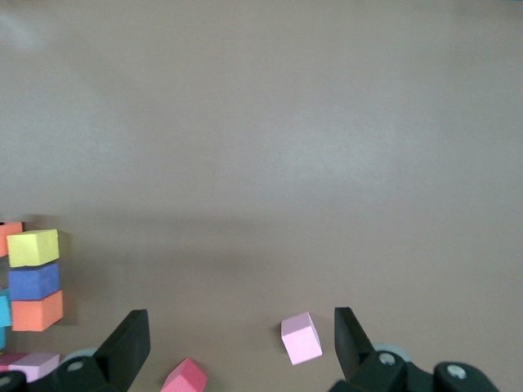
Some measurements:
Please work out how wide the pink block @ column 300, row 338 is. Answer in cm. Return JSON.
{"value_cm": 6.4}
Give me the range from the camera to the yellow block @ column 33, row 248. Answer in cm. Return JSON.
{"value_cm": 60.0}
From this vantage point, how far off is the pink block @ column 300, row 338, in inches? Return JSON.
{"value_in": 23.1}
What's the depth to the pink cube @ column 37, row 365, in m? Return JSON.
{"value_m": 0.622}
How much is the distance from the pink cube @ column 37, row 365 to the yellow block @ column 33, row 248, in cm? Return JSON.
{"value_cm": 23.6}
